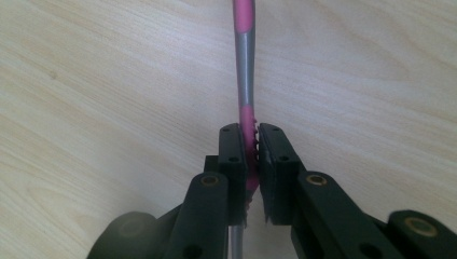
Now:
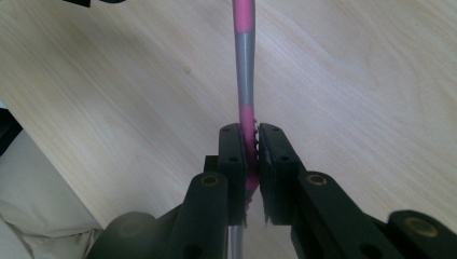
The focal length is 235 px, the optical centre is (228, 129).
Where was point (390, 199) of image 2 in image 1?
[308, 136]
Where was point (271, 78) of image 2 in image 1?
[139, 50]
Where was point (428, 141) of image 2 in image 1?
[322, 58]
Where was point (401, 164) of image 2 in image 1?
[305, 93]
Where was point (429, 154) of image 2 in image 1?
[329, 72]
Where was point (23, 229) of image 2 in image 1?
out of view
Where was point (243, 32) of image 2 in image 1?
moved
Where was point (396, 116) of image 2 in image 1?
[280, 43]
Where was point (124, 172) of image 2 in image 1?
[18, 213]
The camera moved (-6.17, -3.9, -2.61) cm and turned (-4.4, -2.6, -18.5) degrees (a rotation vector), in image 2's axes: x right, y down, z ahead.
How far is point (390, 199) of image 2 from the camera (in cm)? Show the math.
Same point in image 1: (308, 136)
Lens distortion: small
With the camera's turn undone = (308, 136) rotated by (4.4, 2.6, 18.5) degrees = (316, 145)
Shift in x = 316 - 390 = -74 px
Pixels from centre = 316 - 228 = 88 px
Depth = (focal length × move right - pixels from centre × move ahead) / shift = (235 × (-6.17) - 88 × (-2.61)) / (-74) = (-1449.95 - (-229.68)) / (-74) = -1220.27 / (-74) = 16.5 cm
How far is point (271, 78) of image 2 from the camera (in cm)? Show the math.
Same point in image 1: (139, 50)
Lens distortion: small
With the camera's turn undone = (139, 50) rotated by (4.4, 2.6, 18.5) degrees = (181, 8)
Shift in x = 181 - 271 = -90 px
Pixels from centre = 181 - 228 = -47 px
Depth = (focal length × move right - pixels from centre × move ahead) / shift = (235 × (-6.17) - (-47) × (-2.61)) / (-90) = (-1449.95 - 122.67) / (-90) = -1572.62 / (-90) = 17.5 cm
